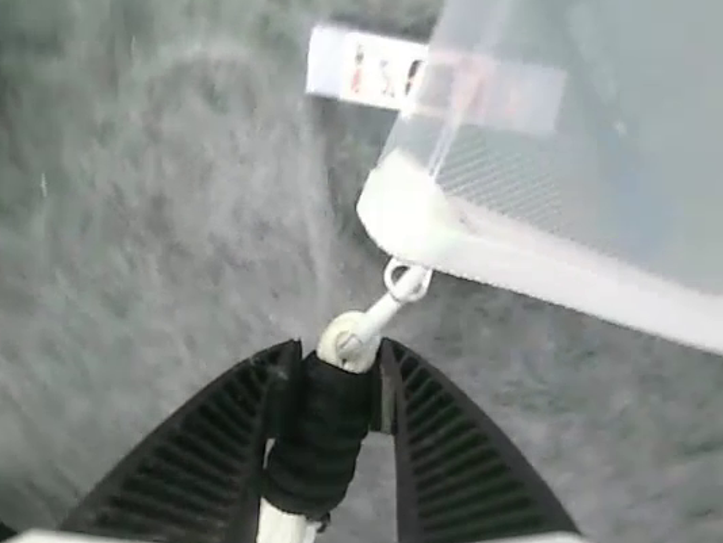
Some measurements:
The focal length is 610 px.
Q: For this image, determine the depth of the pouch at column 604, row 138. Answer in a sentence.
A: The pouch at column 604, row 138 lies at roughly 160 millimeters from the camera.
Q: For this image, determine the depth of the surface at column 285, row 259. Answer in a sentence.
A: The surface at column 285, row 259 lies at roughly 177 millimeters from the camera.
Q: For this image, determine the depth of the white label tag at column 366, row 71. Answer in a sentence.
A: The white label tag at column 366, row 71 lies at roughly 154 millimeters from the camera.
Q: For this image, determine the depth of the surface at column 113, row 94. Answer in a sentence.
A: The surface at column 113, row 94 lies at roughly 160 millimeters from the camera.
Q: For this image, determine the depth of the surface at column 631, row 71. Answer in a sentence.
A: The surface at column 631, row 71 lies at roughly 153 millimeters from the camera.
Q: For this image, determine the depth of the surface at column 367, row 540. Answer in a sentence.
A: The surface at column 367, row 540 lies at roughly 220 millimeters from the camera.
